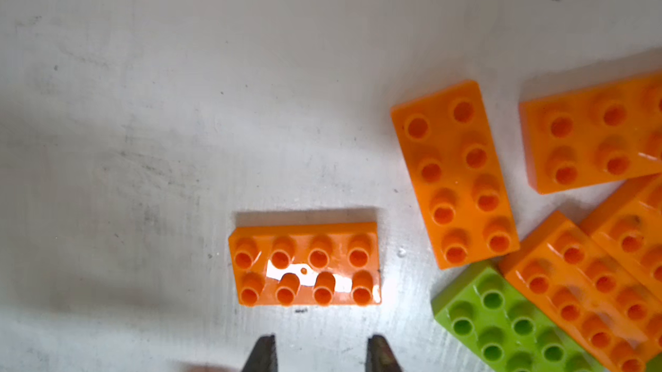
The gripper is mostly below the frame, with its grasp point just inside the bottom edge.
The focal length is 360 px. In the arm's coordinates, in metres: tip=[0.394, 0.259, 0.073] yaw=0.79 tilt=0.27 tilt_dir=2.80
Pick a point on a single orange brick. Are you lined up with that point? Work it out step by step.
Single orange brick: pixel (304, 265)
Spot straight below the gripper: (330, 261)
Offset right in the image ≈ -0.011 m
Offset up in the image ≈ -0.003 m
Image right, in the arm's axes = (cos(yaw), sin(yaw)) = (cos(0.79), sin(0.79)) = (0.704, 0.710)
Image up, in the arm's axes = (-sin(yaw), cos(yaw)) = (-0.710, 0.704)
Move = offset right * image right + offset up * image up = -0.011 * (0.704, 0.710) + (-0.003) * (-0.710, 0.704) = (-0.006, -0.010) m
Goal = tip + move = (0.394, 0.259) + (-0.006, -0.010) = (0.388, 0.249) m
Length of the move = sqrt((-0.006)^2 + (-0.010)^2) = 0.012 m
Lined up (within 0.02 m)? 0.012 < 0.02, so yes
